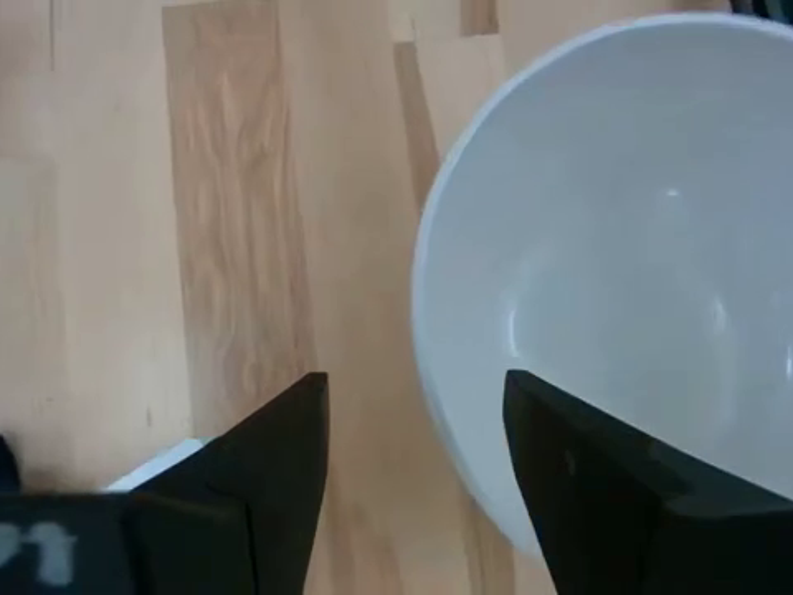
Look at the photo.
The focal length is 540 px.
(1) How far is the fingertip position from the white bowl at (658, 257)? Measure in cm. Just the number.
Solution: 13.6
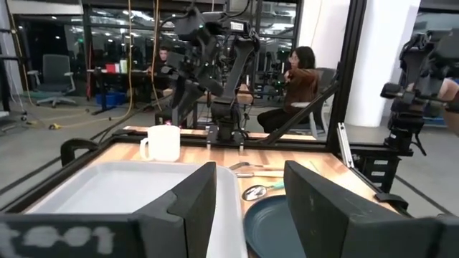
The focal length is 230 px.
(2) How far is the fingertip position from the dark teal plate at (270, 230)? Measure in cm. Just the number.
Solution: 32.4
